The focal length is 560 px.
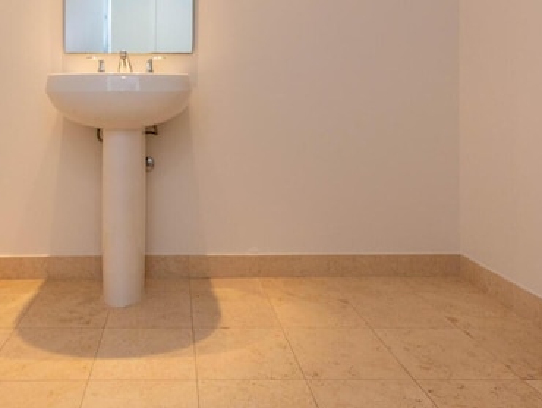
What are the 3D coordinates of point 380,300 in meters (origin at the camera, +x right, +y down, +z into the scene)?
(0.41, 0.36, 2.21)

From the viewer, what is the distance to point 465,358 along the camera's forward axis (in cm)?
172

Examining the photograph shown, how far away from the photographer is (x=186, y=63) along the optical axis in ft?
7.49

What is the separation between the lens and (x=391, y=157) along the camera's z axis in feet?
8.02

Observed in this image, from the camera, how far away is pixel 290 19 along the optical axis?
2313 mm

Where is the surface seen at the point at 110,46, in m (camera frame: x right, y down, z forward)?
(-0.67, -0.65, 2.23)

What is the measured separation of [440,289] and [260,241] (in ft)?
2.48

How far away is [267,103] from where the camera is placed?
2.35 meters

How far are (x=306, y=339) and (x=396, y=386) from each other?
0.36 metres

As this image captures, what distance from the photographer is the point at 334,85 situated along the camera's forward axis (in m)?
2.38

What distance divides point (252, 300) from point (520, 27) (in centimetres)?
138

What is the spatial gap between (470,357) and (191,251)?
1.16 meters

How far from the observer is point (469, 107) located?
2.37 metres

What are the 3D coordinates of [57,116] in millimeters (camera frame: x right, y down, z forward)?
(-885, -361, 2237)

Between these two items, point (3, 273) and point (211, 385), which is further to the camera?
point (3, 273)

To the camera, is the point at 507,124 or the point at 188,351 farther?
the point at 507,124

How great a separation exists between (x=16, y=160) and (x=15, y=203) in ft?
0.58

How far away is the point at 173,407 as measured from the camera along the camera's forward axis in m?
1.39

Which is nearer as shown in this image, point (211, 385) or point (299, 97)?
point (211, 385)

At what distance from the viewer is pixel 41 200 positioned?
89.4 inches

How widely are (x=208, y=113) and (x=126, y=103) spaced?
0.57m
